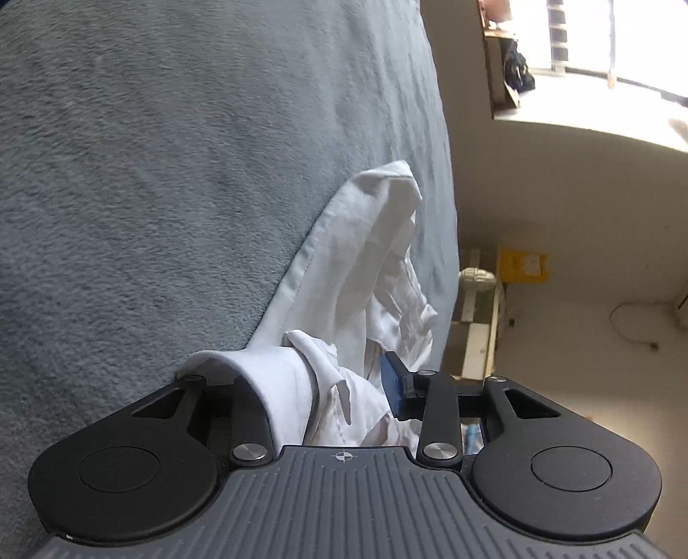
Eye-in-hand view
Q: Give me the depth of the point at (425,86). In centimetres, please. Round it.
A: Estimated at 43 centimetres.
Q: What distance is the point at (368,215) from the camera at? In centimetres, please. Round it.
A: 19 centimetres, roughly.
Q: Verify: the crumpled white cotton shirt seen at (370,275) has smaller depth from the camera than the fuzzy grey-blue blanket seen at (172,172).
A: No.
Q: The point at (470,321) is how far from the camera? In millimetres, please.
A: Maybe 1415 millimetres.
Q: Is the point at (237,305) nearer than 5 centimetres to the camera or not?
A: No.
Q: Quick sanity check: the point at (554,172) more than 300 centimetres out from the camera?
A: No.
